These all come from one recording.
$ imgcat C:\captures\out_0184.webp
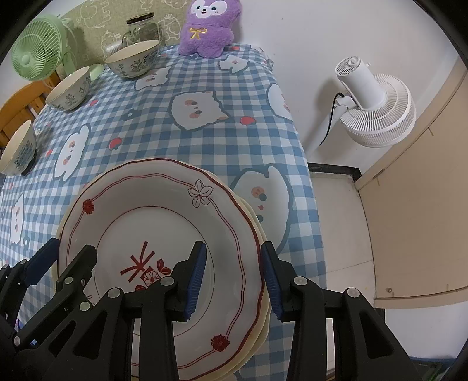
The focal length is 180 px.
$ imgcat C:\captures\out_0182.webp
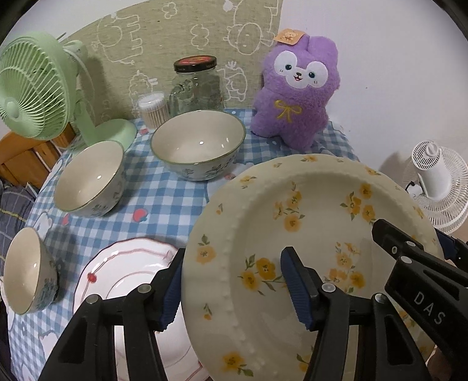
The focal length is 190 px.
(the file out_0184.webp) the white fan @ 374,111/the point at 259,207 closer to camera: point at 259,207
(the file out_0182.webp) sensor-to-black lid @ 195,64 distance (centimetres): 24.0
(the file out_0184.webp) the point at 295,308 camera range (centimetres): 6.4
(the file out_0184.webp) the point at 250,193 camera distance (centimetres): 19.0
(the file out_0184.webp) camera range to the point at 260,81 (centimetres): 27.7
